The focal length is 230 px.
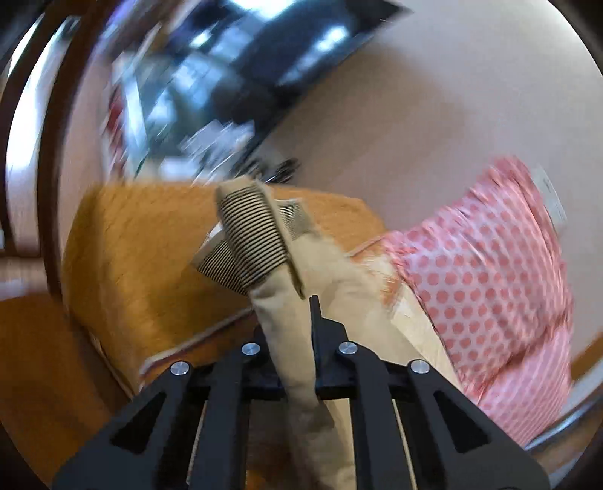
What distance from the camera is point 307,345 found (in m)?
0.08

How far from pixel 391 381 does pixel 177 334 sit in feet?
0.34

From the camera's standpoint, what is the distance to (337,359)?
74mm

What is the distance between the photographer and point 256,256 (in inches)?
3.20

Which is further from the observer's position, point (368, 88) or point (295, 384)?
point (368, 88)

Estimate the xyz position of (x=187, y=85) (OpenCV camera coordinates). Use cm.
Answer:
(-48.9, -68.7, 73.0)

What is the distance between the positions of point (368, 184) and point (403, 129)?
0.20 m

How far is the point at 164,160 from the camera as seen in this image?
1.725ft

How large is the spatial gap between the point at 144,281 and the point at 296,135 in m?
0.72

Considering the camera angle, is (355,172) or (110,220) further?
(355,172)

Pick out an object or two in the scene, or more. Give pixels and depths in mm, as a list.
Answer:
- orange-gold cover (143, 241): 117 mm
- ribbed waistband (253, 241): 81 mm

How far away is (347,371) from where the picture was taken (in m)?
0.07

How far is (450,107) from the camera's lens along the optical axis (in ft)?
1.52

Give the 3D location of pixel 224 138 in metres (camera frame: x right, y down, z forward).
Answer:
(-0.197, -0.278, 0.531)

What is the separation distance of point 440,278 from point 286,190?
0.37m

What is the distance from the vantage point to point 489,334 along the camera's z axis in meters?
0.37

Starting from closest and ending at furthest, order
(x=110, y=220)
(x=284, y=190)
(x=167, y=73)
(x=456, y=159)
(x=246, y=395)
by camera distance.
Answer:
(x=246, y=395)
(x=110, y=220)
(x=284, y=190)
(x=456, y=159)
(x=167, y=73)

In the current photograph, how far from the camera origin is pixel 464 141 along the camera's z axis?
46.6 cm
